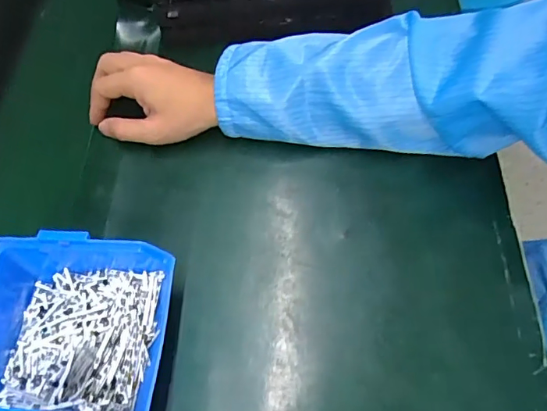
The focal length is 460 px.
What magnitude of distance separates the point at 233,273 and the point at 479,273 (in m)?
0.197

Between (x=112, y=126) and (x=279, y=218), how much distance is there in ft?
0.618

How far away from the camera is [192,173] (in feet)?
1.413

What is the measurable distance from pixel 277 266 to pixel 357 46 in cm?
19.8

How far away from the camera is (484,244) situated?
0.383 metres

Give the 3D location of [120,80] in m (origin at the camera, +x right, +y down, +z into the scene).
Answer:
(-0.141, -0.115, 0.418)

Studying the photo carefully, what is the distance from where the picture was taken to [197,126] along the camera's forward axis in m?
0.430

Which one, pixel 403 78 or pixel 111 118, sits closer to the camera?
pixel 403 78

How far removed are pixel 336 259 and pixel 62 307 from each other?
223mm

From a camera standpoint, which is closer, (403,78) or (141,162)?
(403,78)

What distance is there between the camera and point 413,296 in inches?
14.38

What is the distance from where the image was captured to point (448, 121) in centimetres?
36.5

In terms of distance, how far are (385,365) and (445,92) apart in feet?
0.685

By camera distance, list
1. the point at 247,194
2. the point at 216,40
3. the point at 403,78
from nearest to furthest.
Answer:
the point at 403,78
the point at 247,194
the point at 216,40

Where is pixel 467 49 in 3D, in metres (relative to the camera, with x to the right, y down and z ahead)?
(0.146, -0.118, 0.353)

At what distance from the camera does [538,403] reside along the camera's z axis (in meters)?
0.329

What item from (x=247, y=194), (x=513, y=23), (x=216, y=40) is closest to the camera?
(x=513, y=23)

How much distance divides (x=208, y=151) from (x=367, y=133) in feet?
0.491

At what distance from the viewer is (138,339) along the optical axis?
343 millimetres

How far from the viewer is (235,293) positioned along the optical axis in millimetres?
384

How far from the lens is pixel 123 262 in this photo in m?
0.370

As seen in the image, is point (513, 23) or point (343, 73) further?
point (343, 73)

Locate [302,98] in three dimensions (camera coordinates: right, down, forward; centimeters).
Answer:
(2.4, -9.3, 39.9)
